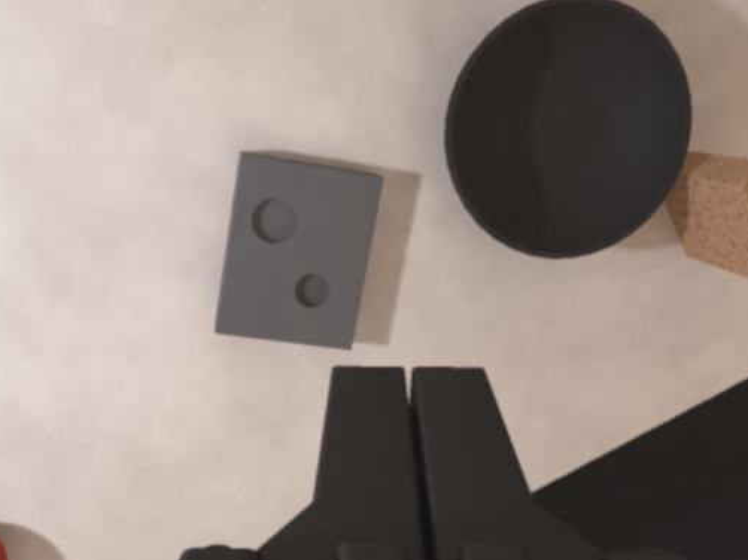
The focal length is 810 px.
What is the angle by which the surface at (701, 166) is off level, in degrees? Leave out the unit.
90
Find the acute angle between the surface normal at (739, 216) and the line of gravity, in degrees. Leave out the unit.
90
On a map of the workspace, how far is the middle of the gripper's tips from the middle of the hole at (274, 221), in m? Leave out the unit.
0.02
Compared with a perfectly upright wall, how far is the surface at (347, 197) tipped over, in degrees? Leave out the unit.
90
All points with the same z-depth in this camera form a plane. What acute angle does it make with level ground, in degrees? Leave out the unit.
18
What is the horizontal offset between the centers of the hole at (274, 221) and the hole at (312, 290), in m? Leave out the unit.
0.04
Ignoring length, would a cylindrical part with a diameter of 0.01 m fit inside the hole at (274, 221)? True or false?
True.
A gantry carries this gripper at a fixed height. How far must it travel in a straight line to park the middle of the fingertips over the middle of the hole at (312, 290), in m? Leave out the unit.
0.06
